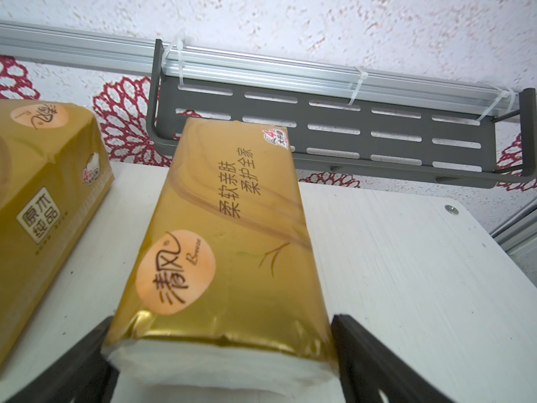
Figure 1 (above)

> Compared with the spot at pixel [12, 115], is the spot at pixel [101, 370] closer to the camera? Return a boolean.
True
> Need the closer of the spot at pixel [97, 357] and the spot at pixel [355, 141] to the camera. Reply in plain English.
It looks like the spot at pixel [97, 357] is nearer.
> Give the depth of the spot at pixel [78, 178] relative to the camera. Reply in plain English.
About 5.8in from the camera.
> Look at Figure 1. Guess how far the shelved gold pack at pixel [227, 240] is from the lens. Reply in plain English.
Somewhere near 3.4in.
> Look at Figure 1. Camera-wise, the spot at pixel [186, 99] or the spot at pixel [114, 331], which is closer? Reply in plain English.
The nearer one is the spot at pixel [114, 331].
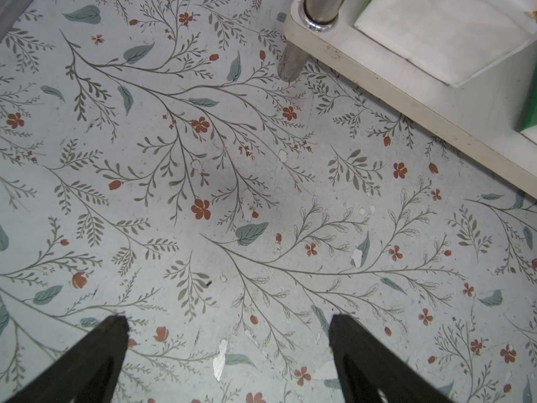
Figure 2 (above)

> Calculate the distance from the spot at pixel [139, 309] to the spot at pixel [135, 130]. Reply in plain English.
Close to 5.8in.
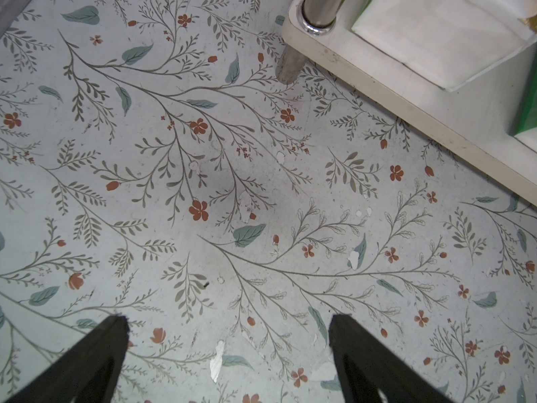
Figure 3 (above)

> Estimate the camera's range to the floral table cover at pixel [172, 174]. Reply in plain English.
It's 7.7in away.
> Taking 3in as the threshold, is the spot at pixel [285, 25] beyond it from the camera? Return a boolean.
True
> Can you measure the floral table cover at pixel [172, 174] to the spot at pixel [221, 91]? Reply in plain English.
About 3.6in apart.
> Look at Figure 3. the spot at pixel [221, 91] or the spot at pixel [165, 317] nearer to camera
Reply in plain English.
Going with the spot at pixel [165, 317].
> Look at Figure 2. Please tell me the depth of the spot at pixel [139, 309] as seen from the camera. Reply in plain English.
The camera is 6.9in from the spot at pixel [139, 309].
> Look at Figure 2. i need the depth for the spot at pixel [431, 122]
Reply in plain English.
About 7.8in from the camera.
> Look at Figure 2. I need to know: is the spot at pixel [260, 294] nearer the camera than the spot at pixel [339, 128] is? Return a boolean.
True
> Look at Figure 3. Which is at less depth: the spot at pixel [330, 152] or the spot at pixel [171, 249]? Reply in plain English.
The spot at pixel [171, 249] is in front.
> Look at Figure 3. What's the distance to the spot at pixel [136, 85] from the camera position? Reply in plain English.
The depth is 7.7in.
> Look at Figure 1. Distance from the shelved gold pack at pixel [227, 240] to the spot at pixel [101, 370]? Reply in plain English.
That's roughly 2.3in.
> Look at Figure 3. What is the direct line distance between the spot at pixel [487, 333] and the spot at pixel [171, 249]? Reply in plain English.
About 12.5in apart.
